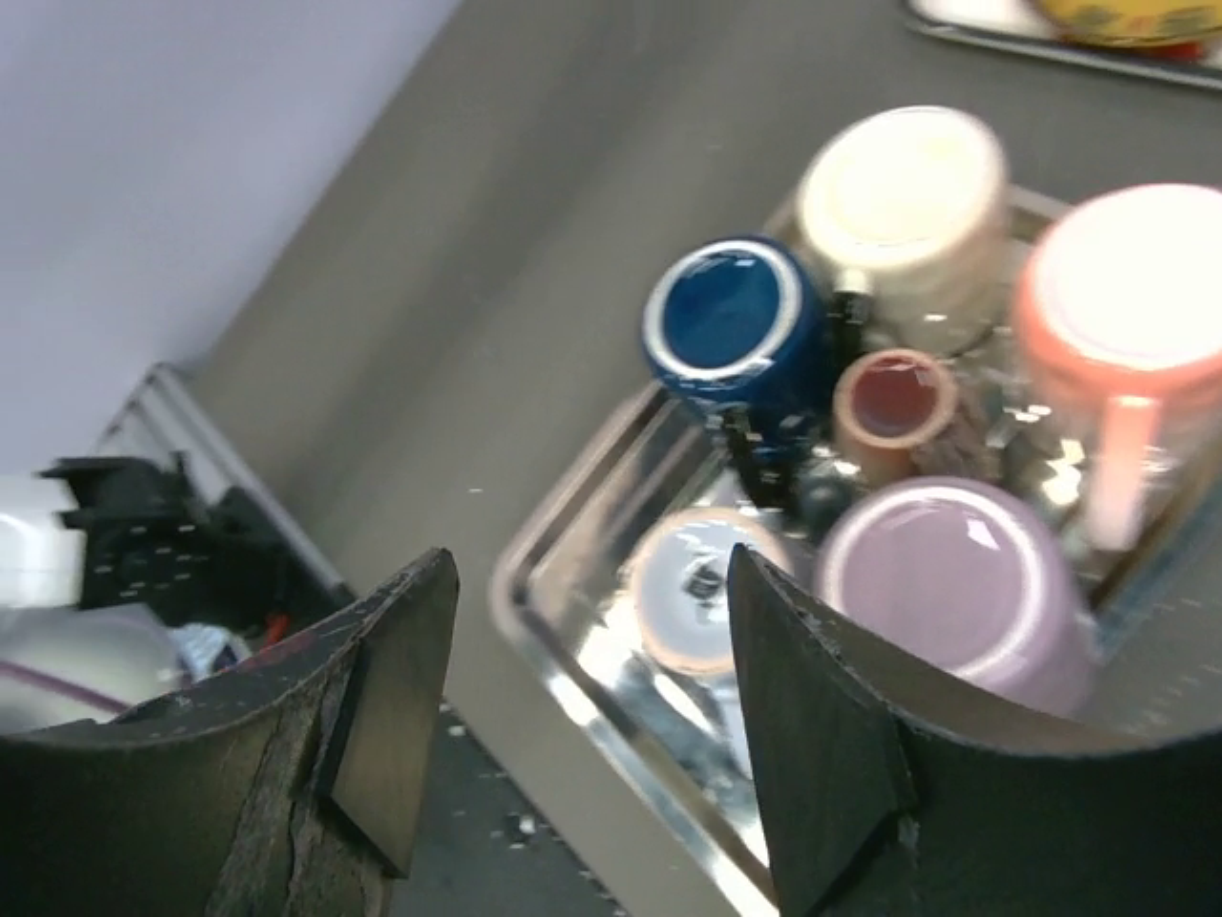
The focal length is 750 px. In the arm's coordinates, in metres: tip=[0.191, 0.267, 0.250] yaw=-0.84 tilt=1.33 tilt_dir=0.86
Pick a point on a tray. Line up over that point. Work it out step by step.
Tray: at (669, 734)
Spot straight below the gripper: (831, 700)
Error right in the image ~ -0.082 m
Error up in the image ~ -0.012 m
Image right, in the arm's axes = (cos(yaw), sin(yaw)) = (cos(-0.84), sin(-0.84)) = (0.667, -0.745)
Image up, in the arm's axes = (-sin(yaw), cos(yaw)) = (0.745, 0.667)
Move = error right * image right + error up * image up = -0.082 * (0.667, -0.745) + (-0.012) * (0.745, 0.667) = (-0.064, 0.053) m
New position = tip + move = (0.191, 0.267) + (-0.064, 0.053) = (0.127, 0.320) m
Distance to move = sqrt((-0.064)**2 + 0.053**2) = 0.083 m
Lined up to begin with (within 0.02 m)? 0.083 >= 0.02, so no
